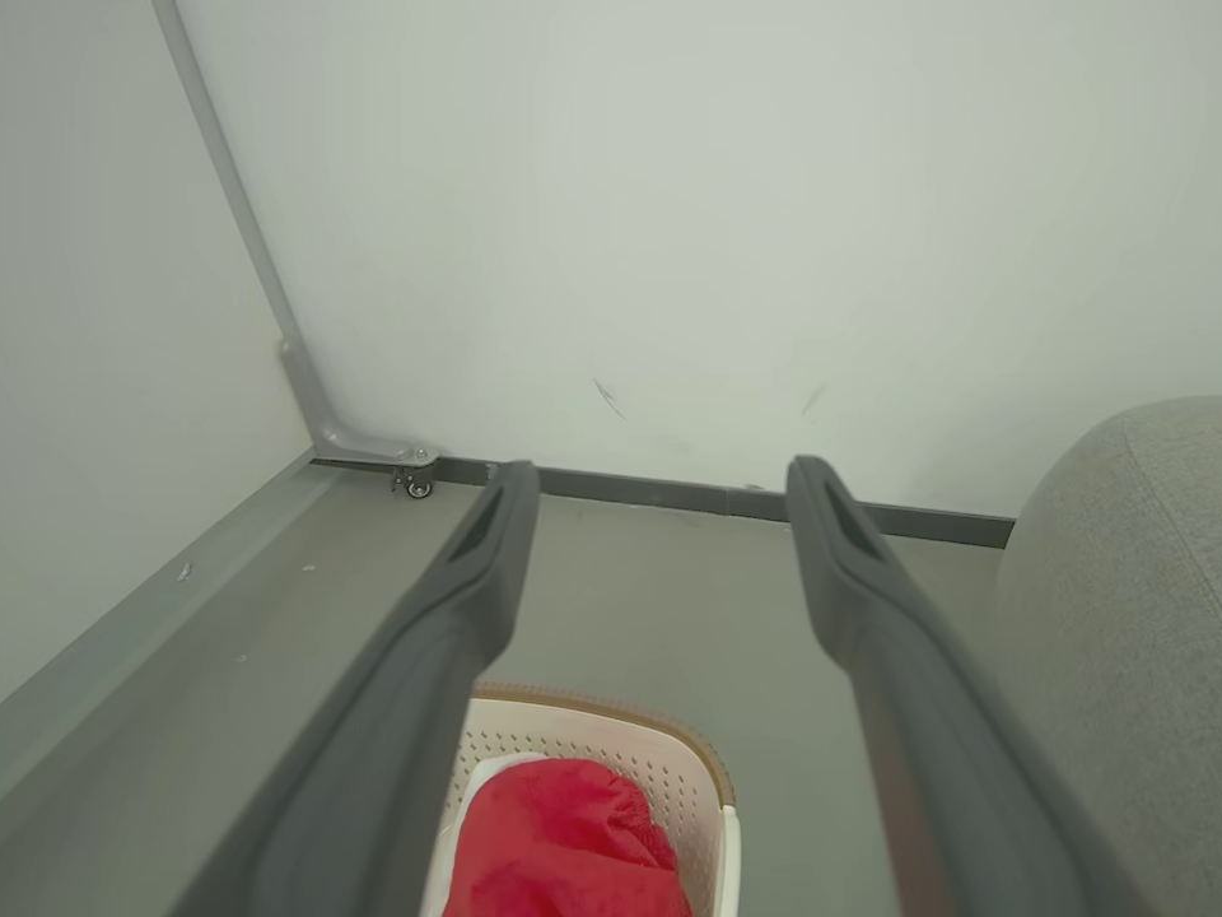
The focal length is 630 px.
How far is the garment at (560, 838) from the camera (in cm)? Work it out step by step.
True span ≈ 15.2 cm
Edge pixels: (458, 838), (666, 838)
Apparent span = 666 − 458 = 208 px
Distance from the camera = focal length × true span / apparent span = 630 × 15.2 / 208 = 46.0 cm
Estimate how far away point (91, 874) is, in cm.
55.8
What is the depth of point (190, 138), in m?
0.757
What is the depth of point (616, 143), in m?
0.654
